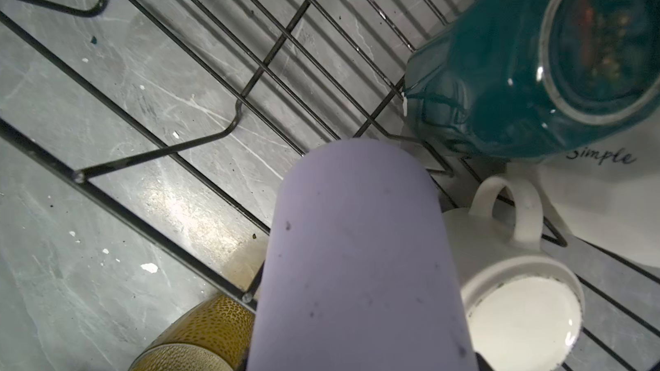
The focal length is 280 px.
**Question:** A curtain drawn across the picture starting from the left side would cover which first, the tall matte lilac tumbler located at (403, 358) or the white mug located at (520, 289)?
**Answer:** the tall matte lilac tumbler

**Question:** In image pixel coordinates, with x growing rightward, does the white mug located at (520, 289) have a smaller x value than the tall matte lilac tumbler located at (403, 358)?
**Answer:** no

